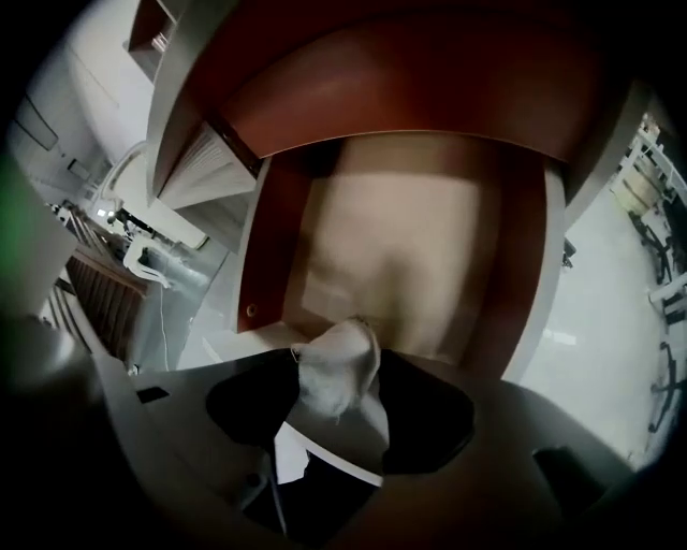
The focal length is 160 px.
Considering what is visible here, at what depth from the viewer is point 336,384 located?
0.088 meters

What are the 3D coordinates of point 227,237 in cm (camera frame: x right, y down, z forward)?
(-52.8, -15.1, 63.3)

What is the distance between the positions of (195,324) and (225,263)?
14.06 inches

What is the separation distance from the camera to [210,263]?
31.19 inches

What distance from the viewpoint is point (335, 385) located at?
3.46 inches

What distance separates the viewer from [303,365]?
89 mm

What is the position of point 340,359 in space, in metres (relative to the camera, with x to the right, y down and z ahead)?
(-0.002, 0.054, 0.092)

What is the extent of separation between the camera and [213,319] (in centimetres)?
63.7

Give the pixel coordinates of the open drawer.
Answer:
(271, 236)

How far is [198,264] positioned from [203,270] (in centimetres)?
12.9

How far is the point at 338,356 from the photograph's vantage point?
0.093 m

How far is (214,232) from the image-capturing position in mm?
578

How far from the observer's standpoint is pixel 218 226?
1.913 ft
